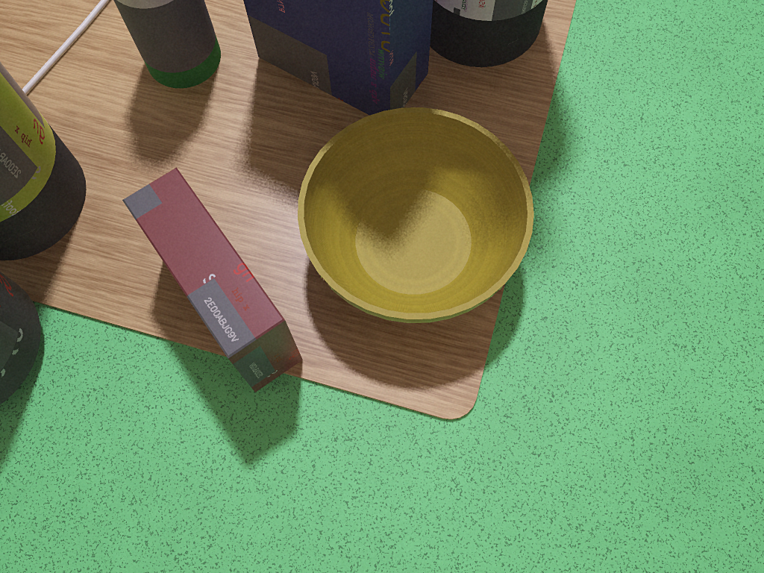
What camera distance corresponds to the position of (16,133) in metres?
0.34

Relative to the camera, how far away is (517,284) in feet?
1.28

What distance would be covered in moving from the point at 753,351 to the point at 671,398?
0.166 ft

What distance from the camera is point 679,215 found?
40.2 centimetres

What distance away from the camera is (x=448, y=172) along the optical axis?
1.302ft

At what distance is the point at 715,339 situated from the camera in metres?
0.38

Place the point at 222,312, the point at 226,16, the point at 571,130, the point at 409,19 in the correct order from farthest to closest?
the point at 226,16
the point at 571,130
the point at 409,19
the point at 222,312

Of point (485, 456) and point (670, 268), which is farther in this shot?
point (670, 268)

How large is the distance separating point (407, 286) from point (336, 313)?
3.9 cm

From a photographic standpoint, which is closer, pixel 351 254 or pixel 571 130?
pixel 351 254

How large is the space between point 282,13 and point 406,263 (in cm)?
14.6

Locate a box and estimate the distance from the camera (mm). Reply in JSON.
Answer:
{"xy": [215, 279], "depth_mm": 320}

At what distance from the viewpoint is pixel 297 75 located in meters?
0.43

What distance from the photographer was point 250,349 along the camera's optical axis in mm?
315

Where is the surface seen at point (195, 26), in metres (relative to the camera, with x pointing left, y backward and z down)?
(0.101, -0.399, -0.141)

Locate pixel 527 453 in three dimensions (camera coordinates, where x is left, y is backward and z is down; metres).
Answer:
(-0.071, -0.359, 0.082)

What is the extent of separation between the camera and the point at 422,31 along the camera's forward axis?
1.274ft

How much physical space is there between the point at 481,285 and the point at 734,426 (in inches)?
5.58
